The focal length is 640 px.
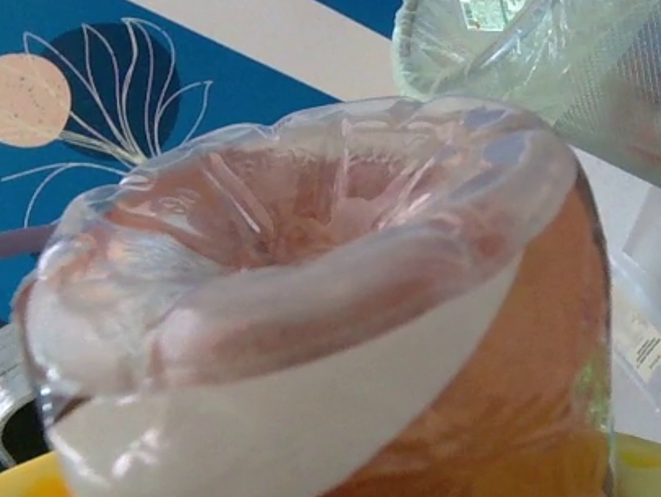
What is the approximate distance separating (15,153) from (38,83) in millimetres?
81

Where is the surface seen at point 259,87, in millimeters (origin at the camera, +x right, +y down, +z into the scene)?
(-87, -202, 805)

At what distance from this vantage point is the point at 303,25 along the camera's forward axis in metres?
0.821

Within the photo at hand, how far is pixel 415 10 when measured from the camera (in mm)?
497

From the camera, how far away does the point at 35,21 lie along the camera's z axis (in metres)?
0.727

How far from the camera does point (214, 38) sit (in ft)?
2.581

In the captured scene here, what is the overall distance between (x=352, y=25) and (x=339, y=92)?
9.3 cm

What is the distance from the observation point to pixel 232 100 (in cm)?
79.6

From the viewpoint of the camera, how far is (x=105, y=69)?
0.750 m

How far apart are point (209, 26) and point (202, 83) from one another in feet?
0.232

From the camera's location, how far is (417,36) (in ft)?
1.592

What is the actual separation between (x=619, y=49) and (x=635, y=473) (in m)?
0.310

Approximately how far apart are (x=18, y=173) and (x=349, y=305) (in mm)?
755

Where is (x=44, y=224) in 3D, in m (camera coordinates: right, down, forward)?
(-0.311, -0.028, 0.733)

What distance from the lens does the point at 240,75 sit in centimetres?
79.8

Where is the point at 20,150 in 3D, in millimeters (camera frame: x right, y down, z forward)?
(-336, -107, 727)

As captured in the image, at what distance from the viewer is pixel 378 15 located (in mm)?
851

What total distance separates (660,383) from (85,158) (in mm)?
628
